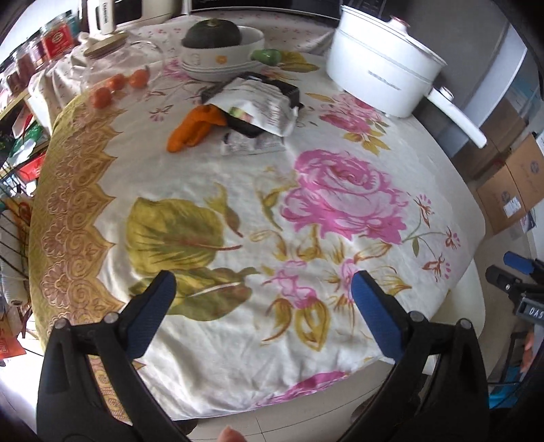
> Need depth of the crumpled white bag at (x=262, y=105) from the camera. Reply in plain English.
Close to 0.197 m.
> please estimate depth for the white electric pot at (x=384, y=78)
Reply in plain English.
About 0.254 m.
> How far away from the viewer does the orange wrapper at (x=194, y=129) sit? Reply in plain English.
About 0.221 m.
